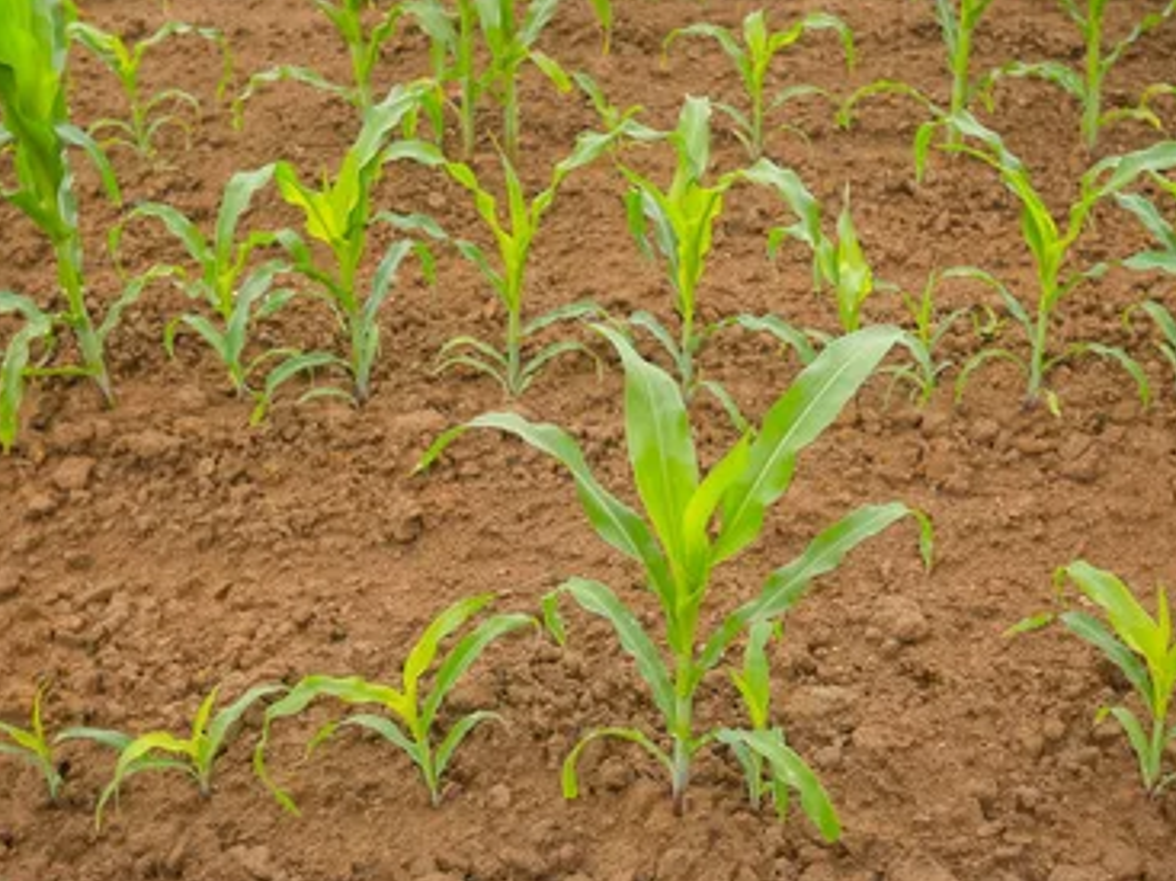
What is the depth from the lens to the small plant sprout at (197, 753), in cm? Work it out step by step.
Opposite edges: (91, 742), (281, 683)
True size across the line of sight ≈ 27.8 cm
Size in pixels = √((281 - 91)² + (742 - 683)²) = 199 px
Focal length ≈ 1620 px
Depth = focal length × true size / size in pixels = 1620 × 27.8 / 199 = 226.3 cm
